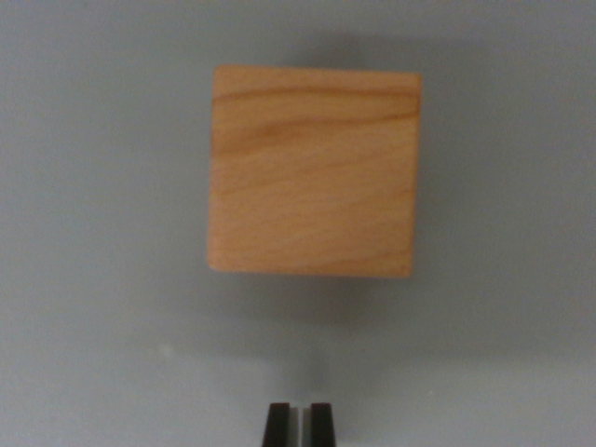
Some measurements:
Q: Measure the width of the light wooden cube @ <313, 171> from the image. Roughly is fine. Reply in plain English.
A: Best guess: 0.04 metres.
Q: I'd like the distance from the camera to the light wooden cube @ <313, 171>. Roughly is fine. Reply in plain English.
A: I'd say 0.12 metres.
